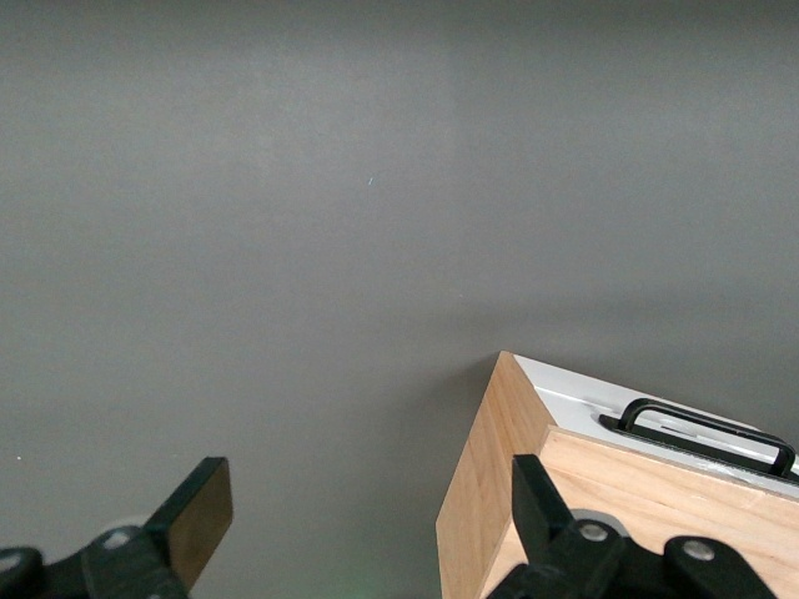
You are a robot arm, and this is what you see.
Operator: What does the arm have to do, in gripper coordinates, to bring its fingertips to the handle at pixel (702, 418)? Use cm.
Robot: 28.5 centimetres right; 6.7 centimetres down; 27.4 centimetres forward
